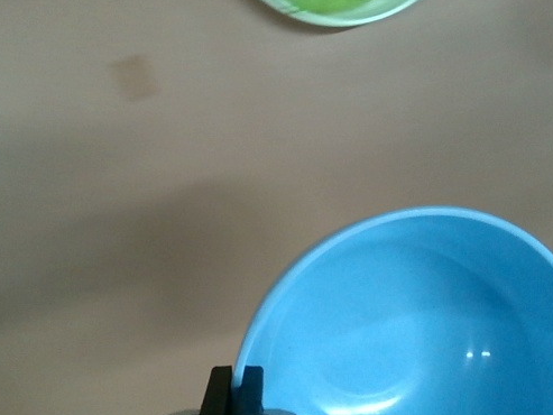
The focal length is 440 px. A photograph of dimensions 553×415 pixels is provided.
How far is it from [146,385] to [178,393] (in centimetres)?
3.2

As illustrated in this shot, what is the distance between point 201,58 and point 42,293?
0.750ft

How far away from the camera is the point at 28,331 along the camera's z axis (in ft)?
1.165

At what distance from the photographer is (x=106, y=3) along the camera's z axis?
30.3cm

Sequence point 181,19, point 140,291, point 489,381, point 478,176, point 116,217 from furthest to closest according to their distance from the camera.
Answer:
point 478,176, point 140,291, point 116,217, point 181,19, point 489,381

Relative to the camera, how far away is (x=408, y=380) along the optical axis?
186 millimetres

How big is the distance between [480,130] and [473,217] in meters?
0.281

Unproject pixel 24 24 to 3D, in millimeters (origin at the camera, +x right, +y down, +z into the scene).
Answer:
(-172, -125, 294)

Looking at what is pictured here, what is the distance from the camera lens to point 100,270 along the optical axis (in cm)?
35.5

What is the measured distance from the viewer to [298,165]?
14.53 inches

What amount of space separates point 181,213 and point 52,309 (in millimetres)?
136

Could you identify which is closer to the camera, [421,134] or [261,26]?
[261,26]

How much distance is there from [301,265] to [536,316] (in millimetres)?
96

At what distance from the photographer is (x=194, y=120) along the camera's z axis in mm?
339

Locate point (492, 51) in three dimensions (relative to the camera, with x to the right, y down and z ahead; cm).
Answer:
(18.5, -13.3, 38.0)

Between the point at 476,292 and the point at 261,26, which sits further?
the point at 261,26

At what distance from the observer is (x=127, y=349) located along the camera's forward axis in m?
0.381

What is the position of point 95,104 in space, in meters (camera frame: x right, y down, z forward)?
(-0.133, -0.075, 0.319)

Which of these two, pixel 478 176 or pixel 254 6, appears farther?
pixel 478 176

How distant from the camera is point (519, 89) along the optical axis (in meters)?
0.397

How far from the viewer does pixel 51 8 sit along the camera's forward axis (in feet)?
0.970

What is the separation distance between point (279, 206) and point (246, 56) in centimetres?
12.4

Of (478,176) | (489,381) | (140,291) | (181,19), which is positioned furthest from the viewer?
(478,176)
